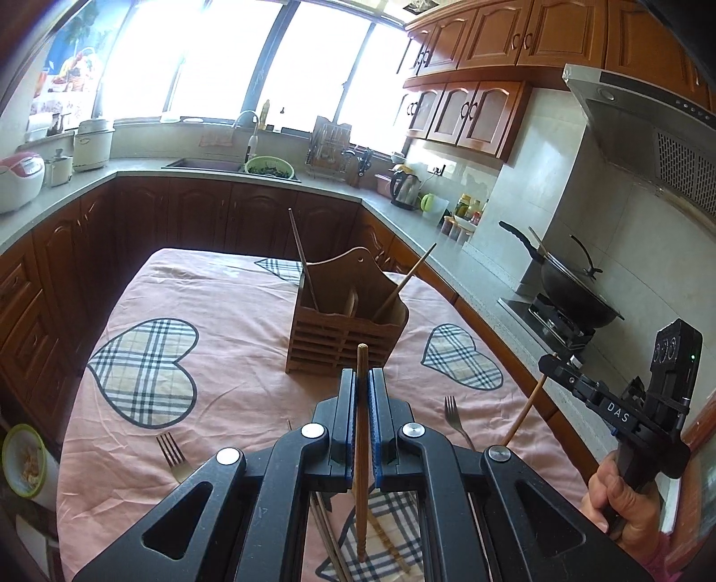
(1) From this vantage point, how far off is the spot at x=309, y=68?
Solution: around 1.67 m
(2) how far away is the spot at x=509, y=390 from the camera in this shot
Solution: around 0.52 m
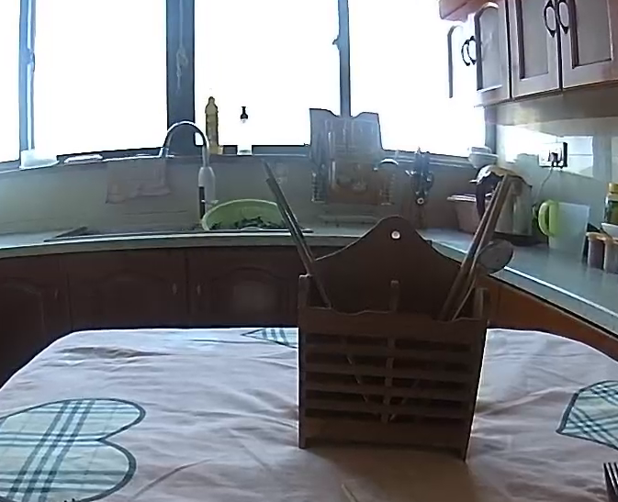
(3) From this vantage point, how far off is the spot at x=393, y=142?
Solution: around 2.69 m
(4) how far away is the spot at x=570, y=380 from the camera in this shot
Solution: around 0.63 m
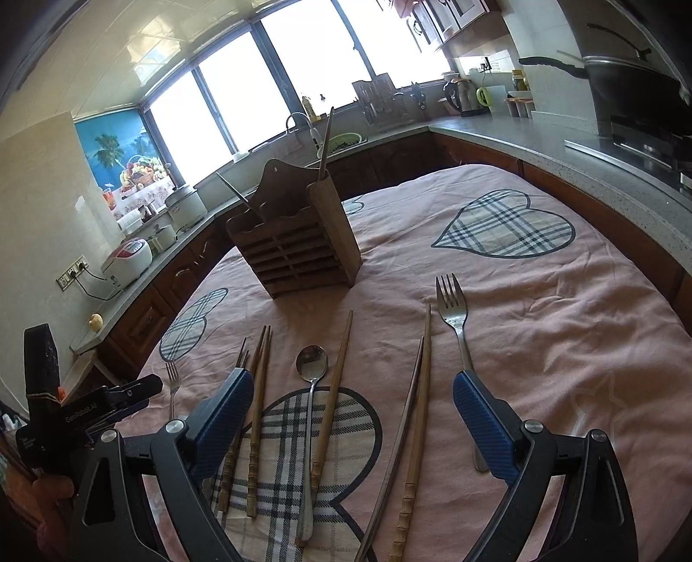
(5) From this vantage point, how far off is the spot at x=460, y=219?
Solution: around 0.35 m
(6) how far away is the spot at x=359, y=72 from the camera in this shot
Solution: around 1.78 m
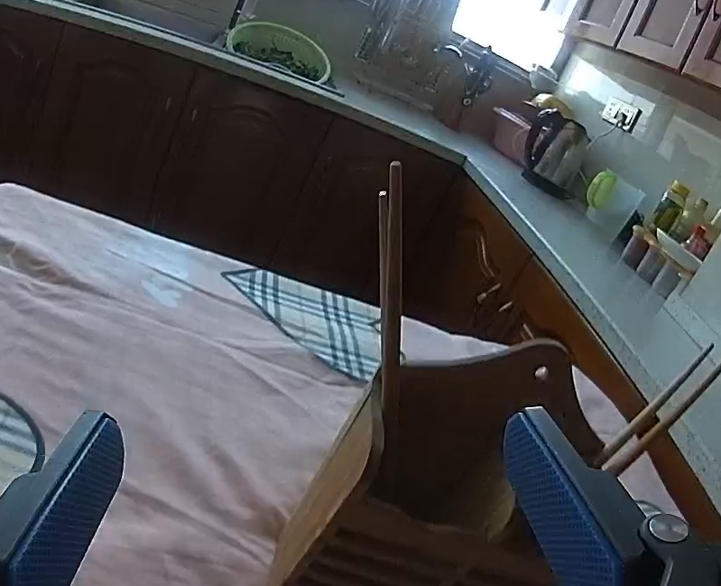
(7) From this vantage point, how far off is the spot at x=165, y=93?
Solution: around 1.25 m
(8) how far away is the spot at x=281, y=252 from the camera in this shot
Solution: around 1.56 m
